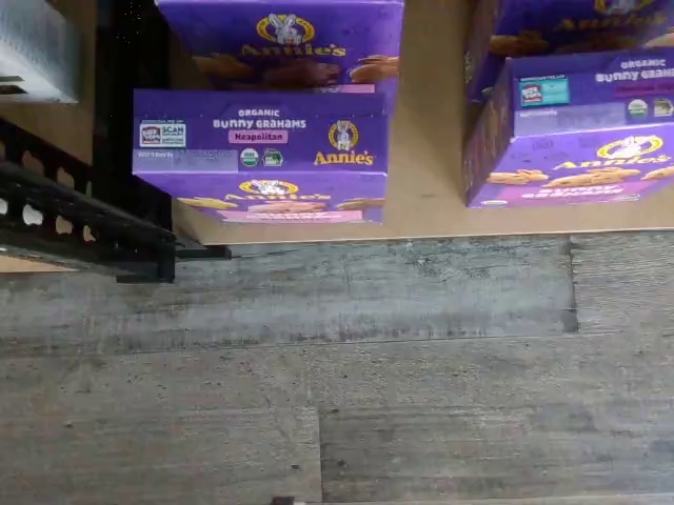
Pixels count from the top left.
Of the spot at [171, 486] and the spot at [157, 142], which is a longer way from the camera? spot at [171, 486]
Quick one: depth of the spot at [256, 354] in centimeters? Leave out the unit. 59.9
Camera distance of the spot at [155, 136] in centimeters? Leave out the unit. 34.0
So is the spot at [184, 161] further from the camera than 20 cm, would you say? Yes.
If I'm looking through this camera, how far away is the spot at [427, 482] in centimeters? Leave out the unit. 57.4
What's the camera's distance to the spot at [648, 428] in centimeters? Leave out the unit. 56.6
How long would a straight line from the spot at [171, 486] to the spot at [155, 136] be in centimeters? Leave out the unit. 37.6
